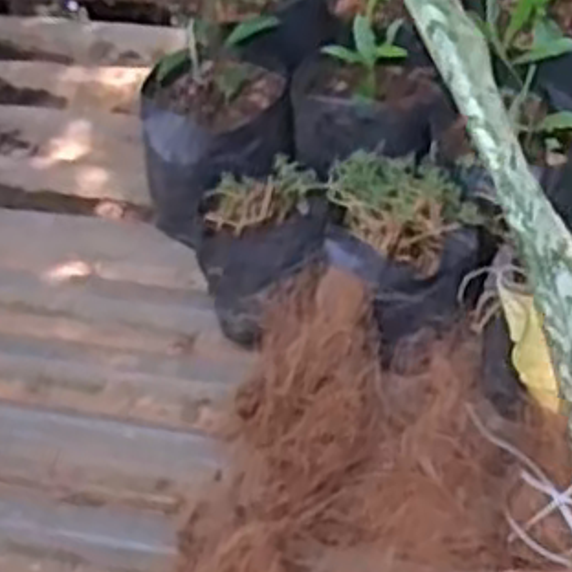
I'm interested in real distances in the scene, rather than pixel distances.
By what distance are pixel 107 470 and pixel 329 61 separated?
410 millimetres

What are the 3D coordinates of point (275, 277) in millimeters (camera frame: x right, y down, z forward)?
(-8, -7, 1026)

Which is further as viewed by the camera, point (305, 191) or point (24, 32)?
point (24, 32)

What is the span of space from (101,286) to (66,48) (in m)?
0.435

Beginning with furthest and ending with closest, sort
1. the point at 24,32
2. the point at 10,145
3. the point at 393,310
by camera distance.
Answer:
1. the point at 24,32
2. the point at 10,145
3. the point at 393,310

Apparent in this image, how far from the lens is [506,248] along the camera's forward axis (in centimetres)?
98.3

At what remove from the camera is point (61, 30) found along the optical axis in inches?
59.48

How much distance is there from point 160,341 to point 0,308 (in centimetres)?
17.7

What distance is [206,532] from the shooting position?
90.3cm

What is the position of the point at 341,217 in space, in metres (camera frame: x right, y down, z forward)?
(0.048, -0.059, 1.016)

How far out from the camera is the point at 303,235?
102.9 cm

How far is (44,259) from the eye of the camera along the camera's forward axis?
121.3 centimetres

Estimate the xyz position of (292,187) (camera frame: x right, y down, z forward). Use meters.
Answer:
(0.006, -0.086, 1.044)

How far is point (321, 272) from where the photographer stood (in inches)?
39.16

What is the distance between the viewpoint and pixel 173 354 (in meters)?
1.103

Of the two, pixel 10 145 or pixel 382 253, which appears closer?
pixel 382 253

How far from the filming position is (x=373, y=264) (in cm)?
99.6

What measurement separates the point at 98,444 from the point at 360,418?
0.241m

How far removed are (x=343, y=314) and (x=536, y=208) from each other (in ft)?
1.825

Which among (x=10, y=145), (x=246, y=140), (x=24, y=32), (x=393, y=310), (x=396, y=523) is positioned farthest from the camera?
(x=24, y=32)

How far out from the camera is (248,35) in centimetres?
114.4

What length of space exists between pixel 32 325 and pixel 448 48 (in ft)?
2.698

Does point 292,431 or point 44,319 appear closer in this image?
point 292,431
